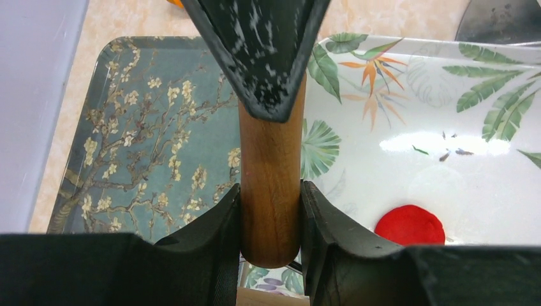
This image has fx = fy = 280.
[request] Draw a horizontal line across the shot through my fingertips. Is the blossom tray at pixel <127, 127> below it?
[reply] no
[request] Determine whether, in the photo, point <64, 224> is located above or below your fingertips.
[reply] below
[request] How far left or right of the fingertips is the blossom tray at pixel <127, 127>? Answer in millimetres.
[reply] left by 218 millimetres
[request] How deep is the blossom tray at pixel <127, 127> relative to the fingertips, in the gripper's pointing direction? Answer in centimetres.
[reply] 20.8 centimetres
